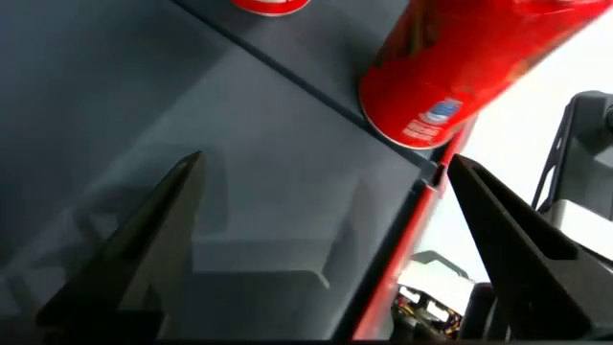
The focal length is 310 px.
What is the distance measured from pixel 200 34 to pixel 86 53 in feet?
0.208

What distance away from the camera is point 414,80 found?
152 mm

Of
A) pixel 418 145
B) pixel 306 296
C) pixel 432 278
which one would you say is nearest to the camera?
pixel 306 296

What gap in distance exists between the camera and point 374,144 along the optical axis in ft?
0.614

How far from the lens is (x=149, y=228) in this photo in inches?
3.50

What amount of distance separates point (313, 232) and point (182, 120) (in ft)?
0.305

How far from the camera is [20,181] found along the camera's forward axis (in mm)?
147

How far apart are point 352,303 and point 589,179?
424mm

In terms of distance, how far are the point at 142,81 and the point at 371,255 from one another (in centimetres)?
15.6

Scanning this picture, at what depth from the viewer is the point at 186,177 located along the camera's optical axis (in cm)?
10.6

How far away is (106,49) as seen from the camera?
179 millimetres

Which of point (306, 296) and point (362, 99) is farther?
point (362, 99)

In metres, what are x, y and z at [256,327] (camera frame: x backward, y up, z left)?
(-0.142, -0.066, 0.022)

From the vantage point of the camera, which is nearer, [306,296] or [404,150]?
[306,296]

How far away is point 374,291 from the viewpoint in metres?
0.158

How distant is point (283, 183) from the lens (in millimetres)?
169

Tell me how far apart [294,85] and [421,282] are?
90.5cm

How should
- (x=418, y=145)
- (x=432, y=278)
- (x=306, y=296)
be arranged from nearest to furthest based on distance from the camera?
1. (x=306, y=296)
2. (x=418, y=145)
3. (x=432, y=278)

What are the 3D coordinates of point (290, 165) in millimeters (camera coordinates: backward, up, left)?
(-173, 8, 8)

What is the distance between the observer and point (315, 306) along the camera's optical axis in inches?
5.88

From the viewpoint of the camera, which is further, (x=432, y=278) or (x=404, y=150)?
(x=432, y=278)

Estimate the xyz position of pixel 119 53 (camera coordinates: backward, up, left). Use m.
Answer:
(-0.180, 0.072, 0.106)

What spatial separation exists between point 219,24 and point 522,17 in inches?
6.41
